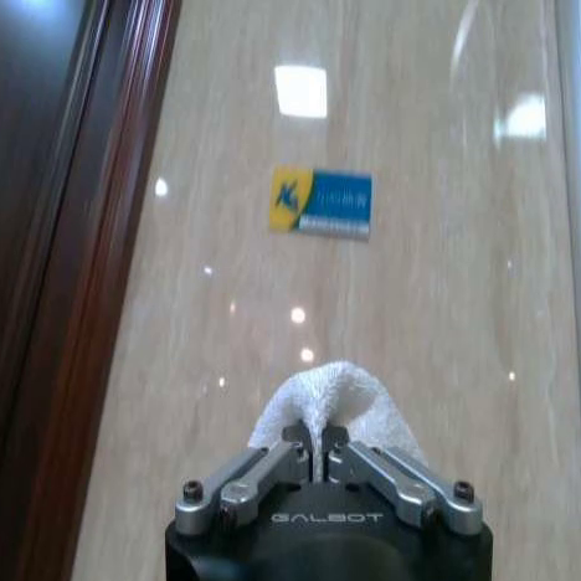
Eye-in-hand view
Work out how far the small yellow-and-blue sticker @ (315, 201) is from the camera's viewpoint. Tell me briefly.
About 46.9 cm.
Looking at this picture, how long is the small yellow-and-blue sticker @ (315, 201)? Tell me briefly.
It's 11.5 cm long.
